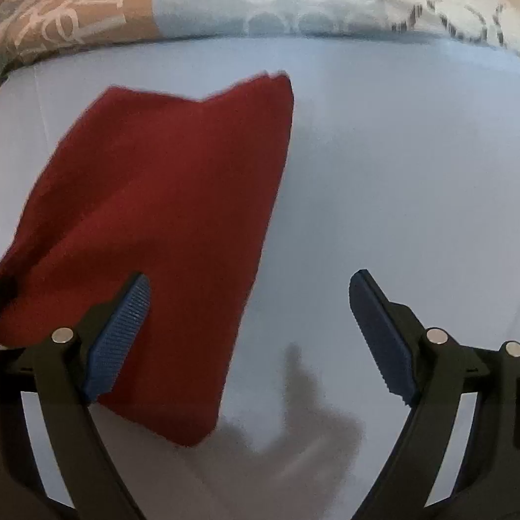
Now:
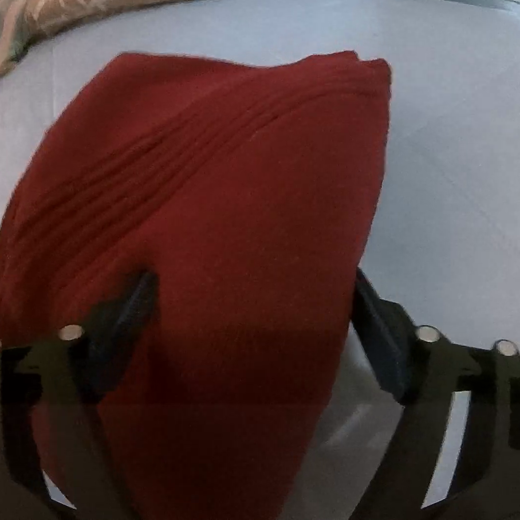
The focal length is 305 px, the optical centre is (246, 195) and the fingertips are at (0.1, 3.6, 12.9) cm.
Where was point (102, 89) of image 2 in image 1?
[95, 118]
